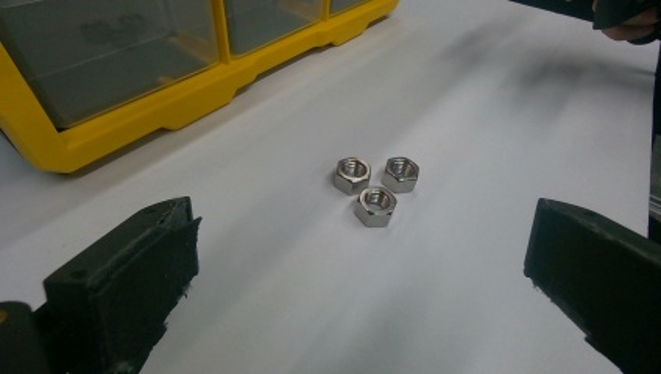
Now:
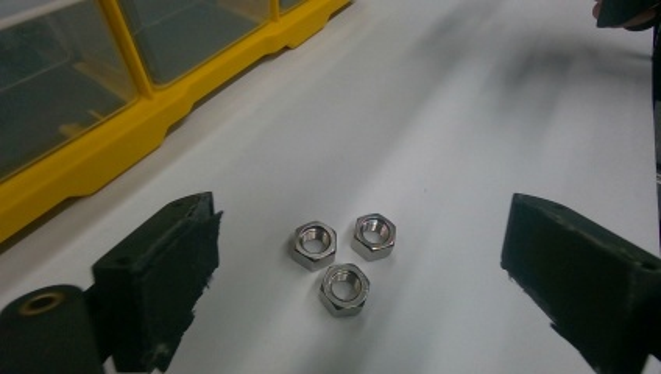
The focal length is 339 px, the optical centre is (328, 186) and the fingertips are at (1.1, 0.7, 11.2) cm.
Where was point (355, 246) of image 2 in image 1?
[385, 179]
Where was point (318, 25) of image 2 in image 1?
[358, 30]
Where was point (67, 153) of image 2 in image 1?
[163, 94]
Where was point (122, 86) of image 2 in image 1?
[206, 53]
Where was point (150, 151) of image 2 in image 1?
[221, 106]
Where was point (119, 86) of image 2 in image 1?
[204, 53]
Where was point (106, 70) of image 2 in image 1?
[196, 42]
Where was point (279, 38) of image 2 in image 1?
[327, 34]
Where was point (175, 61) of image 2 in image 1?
[251, 37]
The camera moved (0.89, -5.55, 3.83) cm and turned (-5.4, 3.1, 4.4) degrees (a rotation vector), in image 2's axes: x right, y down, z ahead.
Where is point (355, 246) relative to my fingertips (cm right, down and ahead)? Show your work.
Match in image 1: (385, 179)
Lens distortion: small
With the camera's turn undone = (385, 179) rotated by (5.4, -3.1, -4.4) degrees = (365, 143)
Shift in y = 143 - 246 = -103 px
Pixels from centre = 143 - 186 = -43 px
Depth = (focal length * move down - pixels from centre * move ahead) / shift = (339 * (-5.55) - (-43) * 3.83) / (-103) = (-1881.45 - (-164.69)) / (-103) = -1716.76 / (-103) = 16.7 cm
Right of the camera = (x - centre x) * depth / focal length = (355 - 328) * 16.7 / 339 = 1.3 cm
Down from the camera = (y - centre y) * depth / focal length = (246 - 186) * 16.7 / 339 = 3.0 cm
From the fingertips = (right, down, depth) - fingertips = (1.3, 3.0, 16.7) - (1.1, 0.7, 11.2) = (0.2, 2.3, 5.5) cm
Would the fingertips close on that exact spot? no
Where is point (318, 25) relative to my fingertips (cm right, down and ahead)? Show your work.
Match in image 1: (358, 30)
Lens distortion: small
With the camera's turn undone = (358, 30) rotated by (5.4, -3.1, -4.4) degrees = (327, -11)
Shift in y = -11 - 25 = -36 px
Pixels from centre = -11 - 186 = -197 px
Depth = (focal length * move down - pixels from centre * move ahead) / shift = (339 * (-5.55) - (-197) * 3.83) / (-36) = (-1881.45 - (-754.51)) / (-36) = -1126.94 / (-36) = 31.3 cm
Right of the camera = (x - centre x) * depth / focal length = (318 - 328) * 31.3 / 339 = -0.9 cm
Down from the camera = (y - centre y) * depth / focal length = (25 - 186) * 31.3 / 339 = -14.9 cm
From the fingertips = (right, down, depth) - fingertips = (-0.9, -14.9, 31.3) - (1.1, 0.7, 11.2) = (-2.0, -15.6, 20.1) cm
Would the fingertips close on that exact spot? no
